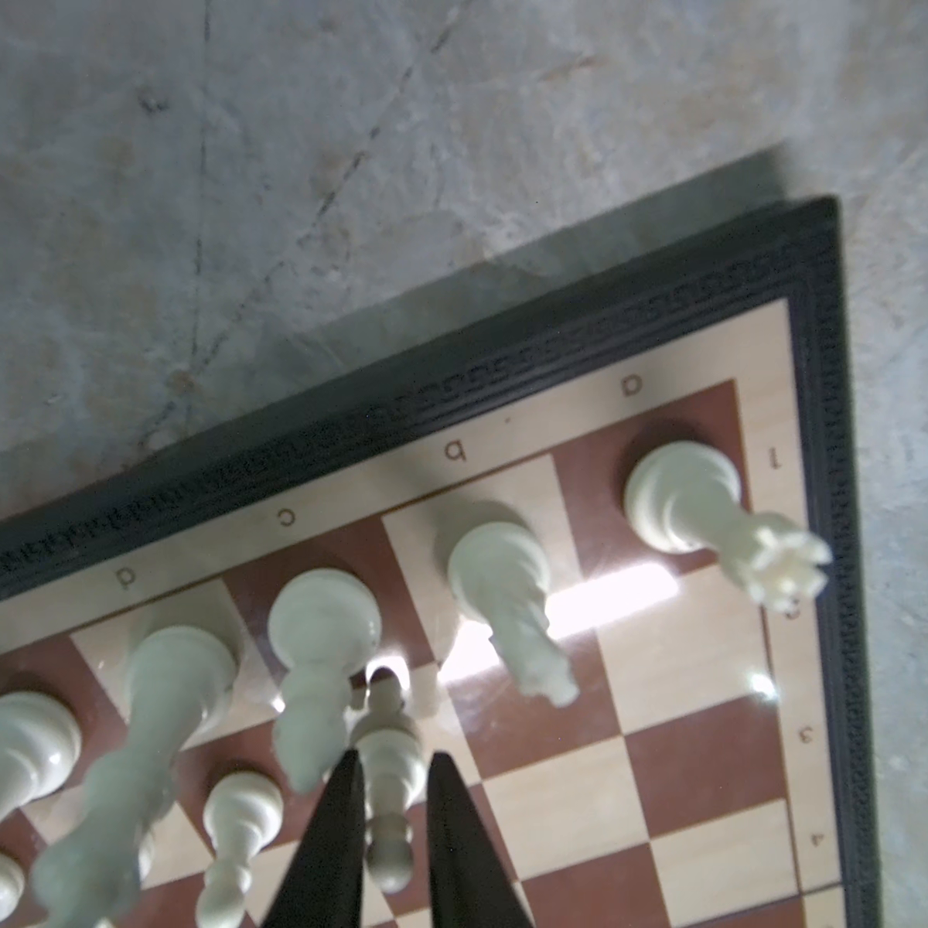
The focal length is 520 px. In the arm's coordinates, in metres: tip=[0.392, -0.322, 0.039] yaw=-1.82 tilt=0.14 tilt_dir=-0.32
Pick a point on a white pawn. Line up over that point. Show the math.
White pawn: pixel (390, 802)
Where the gripper would land: (389, 778)
Offset right in the picture ~ 0.000 m
Offset up in the picture ~ 0.002 m
Picture right, in the arm's axes = (cos(yaw), sin(yaw)) = (cos(-1.82), sin(-1.82)) = (-0.247, -0.969)
Picture up, in the arm's axes = (-sin(yaw), cos(yaw)) = (0.969, -0.247)
Move = offset right * picture right + offset up * picture up = 0.000 * (-0.247, -0.969) + 0.002 * (0.969, -0.247) = (0.002, 0.000) m
Goal = tip + move = (0.392, -0.322) + (0.002, 0.000) = (0.394, -0.322) m
Length of the move = sqrt(0.002**2 + 0.000**2) = 0.002 m
Lined up before the move (within 0.02 m)? 0.002 < 0.02, so yes
